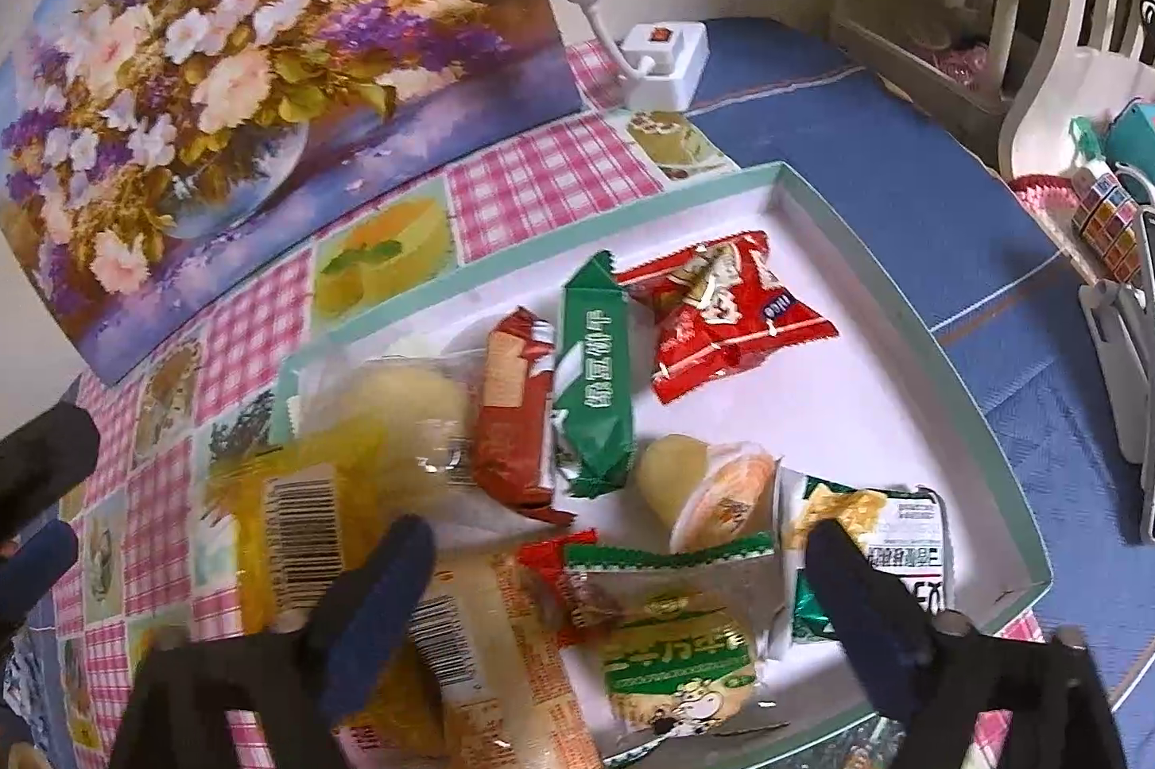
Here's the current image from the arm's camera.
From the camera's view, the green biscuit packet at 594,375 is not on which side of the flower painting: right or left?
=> Left
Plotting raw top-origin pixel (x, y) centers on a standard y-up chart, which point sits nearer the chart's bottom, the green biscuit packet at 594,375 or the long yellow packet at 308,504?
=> The green biscuit packet
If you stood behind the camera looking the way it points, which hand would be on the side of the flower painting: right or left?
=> Left
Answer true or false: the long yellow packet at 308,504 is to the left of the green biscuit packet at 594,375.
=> True
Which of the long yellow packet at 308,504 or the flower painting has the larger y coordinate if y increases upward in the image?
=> The flower painting
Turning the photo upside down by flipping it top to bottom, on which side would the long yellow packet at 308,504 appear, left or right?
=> Left
